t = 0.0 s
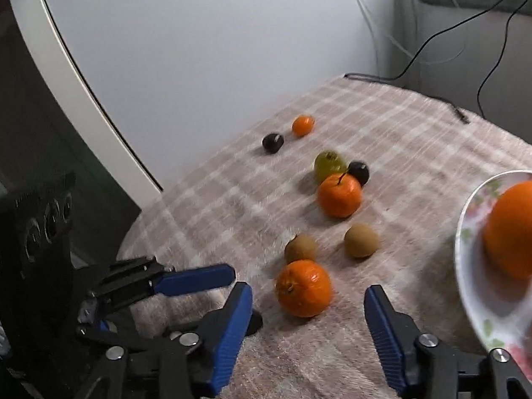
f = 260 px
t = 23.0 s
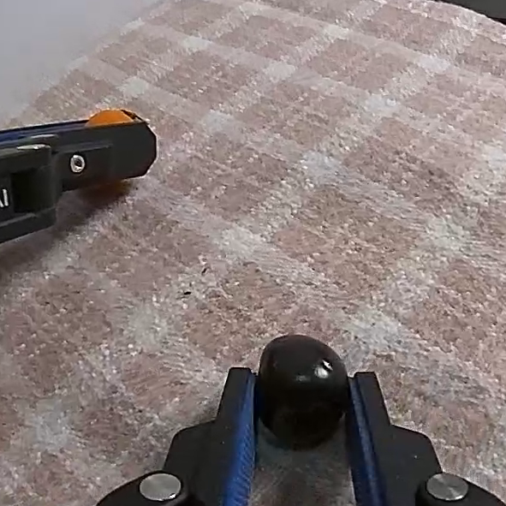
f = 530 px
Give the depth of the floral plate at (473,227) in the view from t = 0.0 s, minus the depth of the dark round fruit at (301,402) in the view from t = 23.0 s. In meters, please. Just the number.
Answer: 0.049
